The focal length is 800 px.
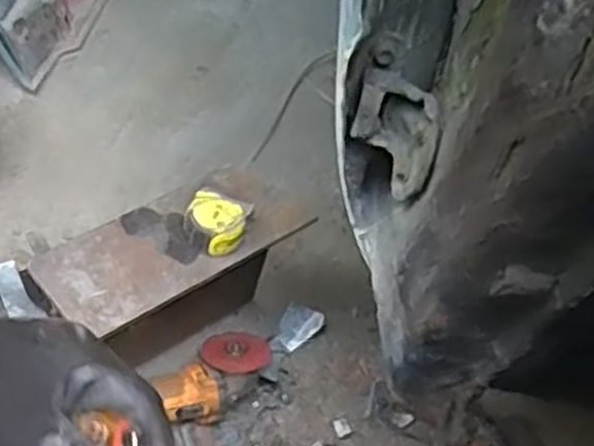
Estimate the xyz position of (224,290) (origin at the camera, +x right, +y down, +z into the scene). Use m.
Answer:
(-0.102, 0.093, 1.110)

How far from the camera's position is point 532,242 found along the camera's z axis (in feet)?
1.387

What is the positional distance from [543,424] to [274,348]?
0.362 metres

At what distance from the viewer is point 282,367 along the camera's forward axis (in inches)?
44.77

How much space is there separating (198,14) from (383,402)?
3.362 feet

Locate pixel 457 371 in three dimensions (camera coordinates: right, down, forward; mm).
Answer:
(100, 97, 553)

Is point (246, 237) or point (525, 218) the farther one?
point (246, 237)

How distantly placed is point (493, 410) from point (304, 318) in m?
0.282

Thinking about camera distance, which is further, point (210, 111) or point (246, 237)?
point (210, 111)

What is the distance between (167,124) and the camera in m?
1.506

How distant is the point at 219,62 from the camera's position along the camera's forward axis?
1.667 m

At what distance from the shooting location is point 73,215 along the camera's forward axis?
4.271 ft

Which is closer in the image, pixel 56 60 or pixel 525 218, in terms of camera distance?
pixel 525 218

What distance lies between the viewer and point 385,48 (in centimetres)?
60.9

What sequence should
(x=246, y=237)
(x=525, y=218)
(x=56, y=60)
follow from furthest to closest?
(x=56, y=60) > (x=246, y=237) > (x=525, y=218)

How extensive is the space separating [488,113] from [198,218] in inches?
19.20

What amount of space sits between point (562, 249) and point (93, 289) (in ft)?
1.766

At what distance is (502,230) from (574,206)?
0.172ft

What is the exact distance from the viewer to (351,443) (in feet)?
3.521

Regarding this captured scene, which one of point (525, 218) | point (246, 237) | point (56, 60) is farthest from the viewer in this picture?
point (56, 60)

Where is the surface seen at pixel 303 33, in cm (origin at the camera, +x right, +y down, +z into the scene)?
(0.1, -39.5, 176.2)

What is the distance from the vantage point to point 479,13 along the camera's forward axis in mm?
539

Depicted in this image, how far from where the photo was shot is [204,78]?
5.341 feet
